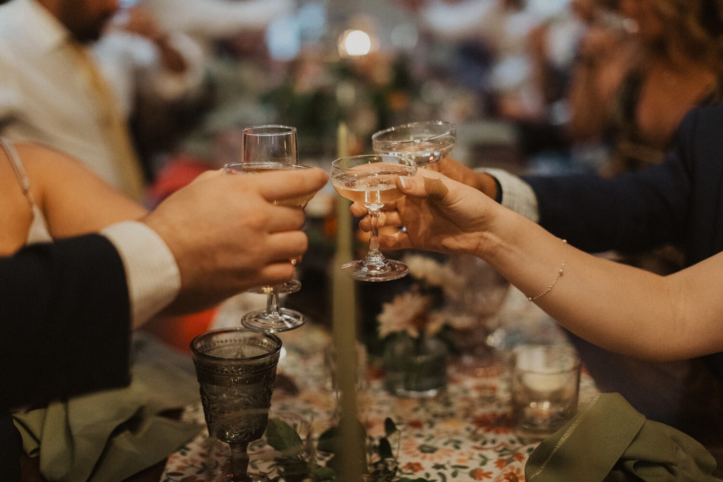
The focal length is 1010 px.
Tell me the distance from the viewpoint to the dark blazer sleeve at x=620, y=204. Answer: 129.6 cm or so.
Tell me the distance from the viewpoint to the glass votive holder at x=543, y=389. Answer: 102.8 cm or so.
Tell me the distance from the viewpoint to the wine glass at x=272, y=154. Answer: 93.7 cm or so.
